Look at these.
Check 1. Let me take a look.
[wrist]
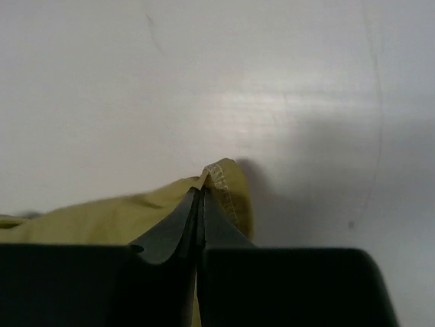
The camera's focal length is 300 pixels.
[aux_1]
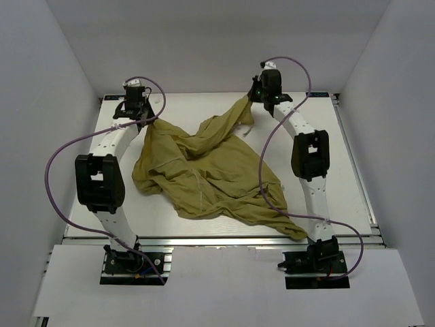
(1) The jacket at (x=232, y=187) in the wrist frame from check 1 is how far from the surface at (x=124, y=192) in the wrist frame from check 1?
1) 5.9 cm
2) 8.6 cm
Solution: 2
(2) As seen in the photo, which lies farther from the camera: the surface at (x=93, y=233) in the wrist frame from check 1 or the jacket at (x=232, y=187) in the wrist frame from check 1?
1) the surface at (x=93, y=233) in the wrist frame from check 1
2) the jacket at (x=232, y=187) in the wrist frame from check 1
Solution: 1
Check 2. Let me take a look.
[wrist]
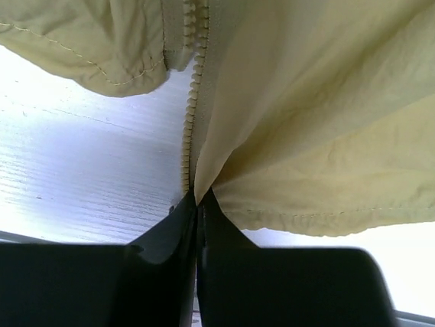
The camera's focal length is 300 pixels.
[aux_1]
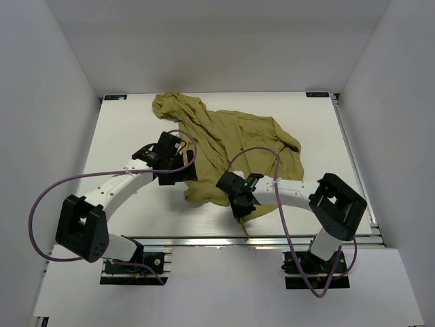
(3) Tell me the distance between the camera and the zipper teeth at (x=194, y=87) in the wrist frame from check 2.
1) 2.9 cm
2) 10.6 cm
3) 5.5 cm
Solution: 2
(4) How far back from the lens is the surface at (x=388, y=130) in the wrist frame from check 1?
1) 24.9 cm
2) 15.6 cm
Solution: 2
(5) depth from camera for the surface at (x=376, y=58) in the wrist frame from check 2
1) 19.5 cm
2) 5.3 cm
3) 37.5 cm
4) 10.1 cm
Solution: 4
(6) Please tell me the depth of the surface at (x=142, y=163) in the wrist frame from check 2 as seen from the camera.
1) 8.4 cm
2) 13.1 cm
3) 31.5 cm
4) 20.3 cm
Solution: 2
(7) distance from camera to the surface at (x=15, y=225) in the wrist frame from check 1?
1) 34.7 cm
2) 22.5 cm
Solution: 2
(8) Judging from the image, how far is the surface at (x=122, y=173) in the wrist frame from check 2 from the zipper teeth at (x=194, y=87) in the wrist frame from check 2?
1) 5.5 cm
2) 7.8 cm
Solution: 1
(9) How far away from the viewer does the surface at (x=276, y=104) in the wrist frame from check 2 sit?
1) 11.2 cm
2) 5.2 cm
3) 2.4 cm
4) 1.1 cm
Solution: 1
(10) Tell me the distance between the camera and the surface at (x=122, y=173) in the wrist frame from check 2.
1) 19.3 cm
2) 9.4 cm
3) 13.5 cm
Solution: 3
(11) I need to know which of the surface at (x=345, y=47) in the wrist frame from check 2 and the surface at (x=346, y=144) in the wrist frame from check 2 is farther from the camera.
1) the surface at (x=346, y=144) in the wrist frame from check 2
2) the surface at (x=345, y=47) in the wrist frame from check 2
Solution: 1
